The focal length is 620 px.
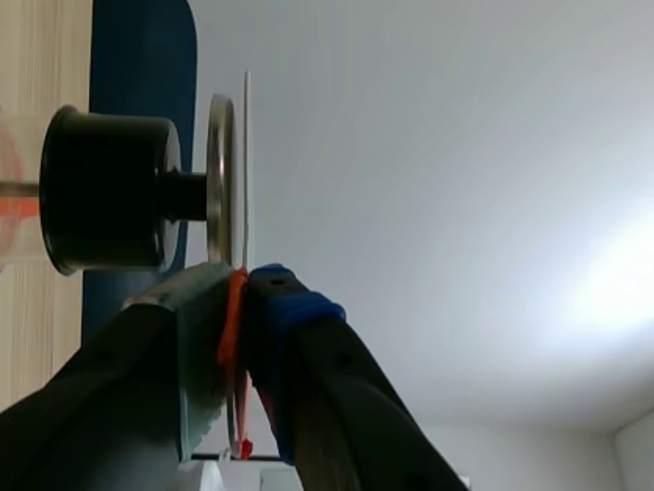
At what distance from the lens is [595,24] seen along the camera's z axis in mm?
1054

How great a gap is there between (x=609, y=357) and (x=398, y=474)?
2.20m

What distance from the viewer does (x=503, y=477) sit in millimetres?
2524

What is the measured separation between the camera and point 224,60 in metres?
1.10

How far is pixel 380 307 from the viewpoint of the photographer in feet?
5.92

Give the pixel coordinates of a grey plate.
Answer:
(216, 179)

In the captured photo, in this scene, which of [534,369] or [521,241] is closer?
[521,241]

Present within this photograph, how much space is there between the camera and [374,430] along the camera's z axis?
0.07 m

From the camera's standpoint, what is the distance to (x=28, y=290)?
40.6 cm

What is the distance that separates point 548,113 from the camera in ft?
3.97

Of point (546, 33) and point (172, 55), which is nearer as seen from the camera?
point (172, 55)

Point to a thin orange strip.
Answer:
(233, 352)

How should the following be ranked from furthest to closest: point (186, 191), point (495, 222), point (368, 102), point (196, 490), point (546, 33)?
point (196, 490)
point (495, 222)
point (368, 102)
point (546, 33)
point (186, 191)

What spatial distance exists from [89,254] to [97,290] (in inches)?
18.76

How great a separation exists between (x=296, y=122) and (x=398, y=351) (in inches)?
40.89

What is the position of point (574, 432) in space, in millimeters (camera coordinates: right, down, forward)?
(1061, 802, 2628)

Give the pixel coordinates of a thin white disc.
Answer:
(244, 146)

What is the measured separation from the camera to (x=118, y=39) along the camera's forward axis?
583 millimetres

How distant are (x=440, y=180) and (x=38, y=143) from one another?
1.28 metres

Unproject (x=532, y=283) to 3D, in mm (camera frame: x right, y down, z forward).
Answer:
(561, 106, 1693)
